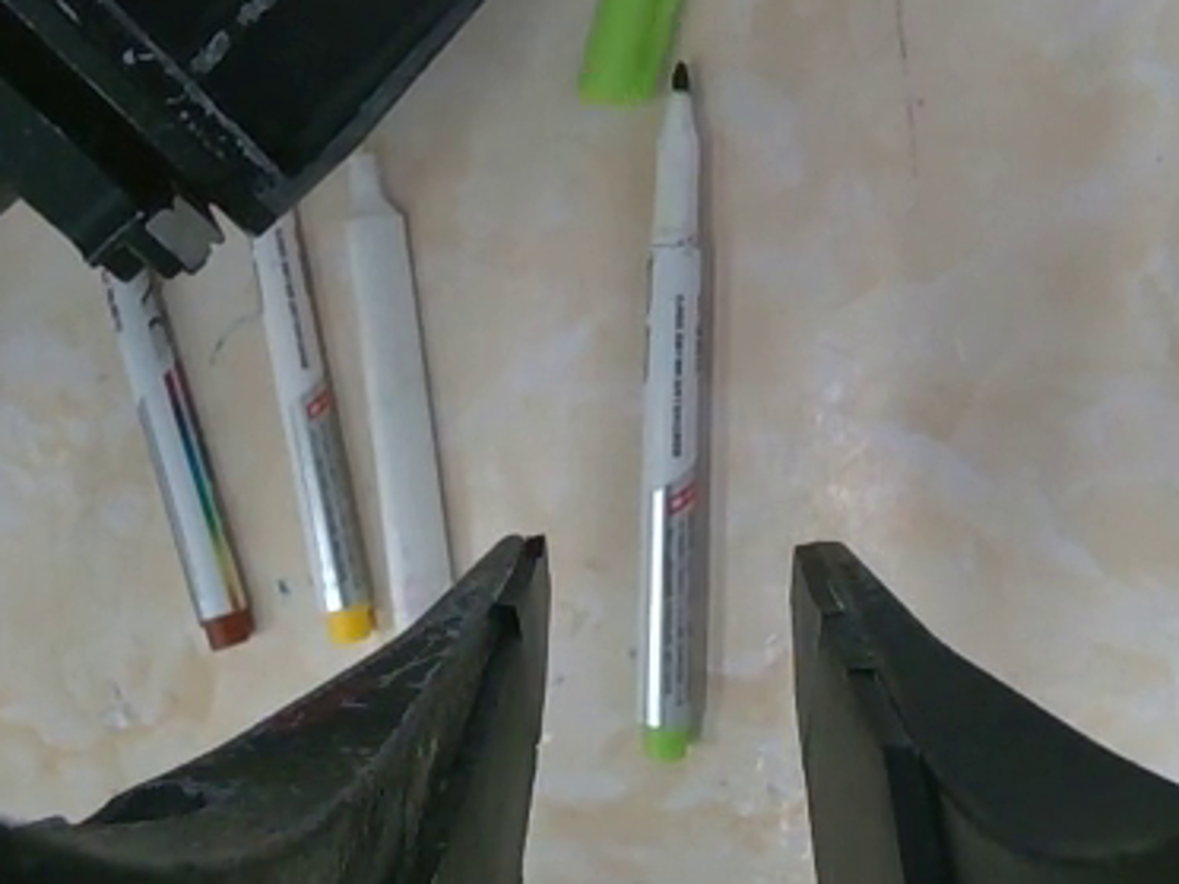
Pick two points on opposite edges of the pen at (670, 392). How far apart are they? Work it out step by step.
True span ≈ 13.6 cm
Edge pixels: (667, 758), (673, 74)
Span in pixels = √((673 - 667)² + (758 - 74)²) = 684 px
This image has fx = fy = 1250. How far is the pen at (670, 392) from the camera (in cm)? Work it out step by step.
Depth = focal length · true span / span in pixels = 1250 · 13.6 / 684 = 24.9 cm
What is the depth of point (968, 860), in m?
0.062
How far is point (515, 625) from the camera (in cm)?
11.6
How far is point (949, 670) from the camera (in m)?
0.100
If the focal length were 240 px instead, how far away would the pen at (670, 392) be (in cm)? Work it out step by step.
Depth = focal length · true span / span in pixels = 240 · 13.6 / 684 = 4.8 cm
